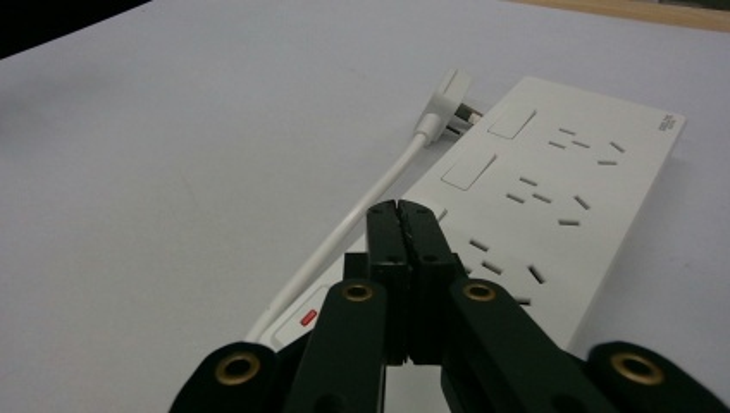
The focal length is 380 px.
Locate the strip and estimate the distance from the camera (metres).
column 550, row 198, 0.160 metres
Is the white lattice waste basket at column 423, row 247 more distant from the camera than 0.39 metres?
I don't see the white lattice waste basket anywhere in the frame.
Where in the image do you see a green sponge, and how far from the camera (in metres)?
No green sponge in view, so I can't say.
